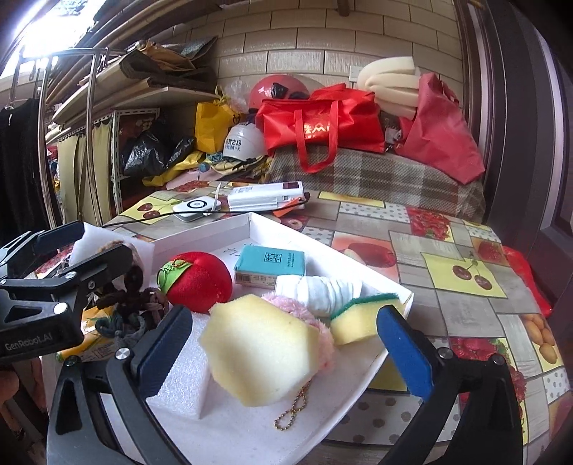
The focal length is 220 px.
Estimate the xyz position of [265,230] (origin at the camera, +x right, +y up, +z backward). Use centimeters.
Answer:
(-2.6, 1.7, -30.7)

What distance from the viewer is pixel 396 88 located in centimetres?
52.1

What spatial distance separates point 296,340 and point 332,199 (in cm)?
43.5

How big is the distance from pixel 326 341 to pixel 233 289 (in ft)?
0.387

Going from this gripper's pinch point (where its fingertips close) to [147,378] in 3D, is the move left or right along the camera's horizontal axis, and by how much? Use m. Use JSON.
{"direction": "left", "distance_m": 0.051}

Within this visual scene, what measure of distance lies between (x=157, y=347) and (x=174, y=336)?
0.051ft

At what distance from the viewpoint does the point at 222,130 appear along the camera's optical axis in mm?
795

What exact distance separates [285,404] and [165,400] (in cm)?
8.4

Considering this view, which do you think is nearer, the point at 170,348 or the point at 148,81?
the point at 170,348

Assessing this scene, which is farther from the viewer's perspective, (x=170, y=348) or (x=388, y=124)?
(x=388, y=124)

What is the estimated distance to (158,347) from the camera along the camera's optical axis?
70 millimetres

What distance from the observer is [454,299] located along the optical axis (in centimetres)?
22.2

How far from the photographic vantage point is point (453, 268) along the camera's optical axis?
0.921ft

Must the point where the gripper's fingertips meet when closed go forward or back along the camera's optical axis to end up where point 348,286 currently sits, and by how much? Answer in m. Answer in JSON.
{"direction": "forward", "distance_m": 0.074}

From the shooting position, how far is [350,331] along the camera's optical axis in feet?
0.487

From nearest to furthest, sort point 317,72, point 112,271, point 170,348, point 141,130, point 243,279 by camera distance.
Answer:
point 170,348
point 112,271
point 243,279
point 317,72
point 141,130

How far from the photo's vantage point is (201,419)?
105 millimetres

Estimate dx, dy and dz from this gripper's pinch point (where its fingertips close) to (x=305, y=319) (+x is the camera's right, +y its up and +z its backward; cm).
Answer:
(1.5, -2.3, -3.2)

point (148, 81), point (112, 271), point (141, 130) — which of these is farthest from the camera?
point (141, 130)

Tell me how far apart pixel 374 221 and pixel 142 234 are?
0.436m

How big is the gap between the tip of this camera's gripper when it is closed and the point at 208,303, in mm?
82

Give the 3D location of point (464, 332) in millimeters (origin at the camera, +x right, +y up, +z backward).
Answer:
(206, -103, -172)

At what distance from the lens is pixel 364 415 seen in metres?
0.116

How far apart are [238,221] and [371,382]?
262mm

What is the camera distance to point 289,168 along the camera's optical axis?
2.236 ft

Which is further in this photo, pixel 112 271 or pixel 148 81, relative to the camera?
pixel 148 81

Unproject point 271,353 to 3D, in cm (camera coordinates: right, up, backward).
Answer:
(-0.6, -5.6, -10.1)
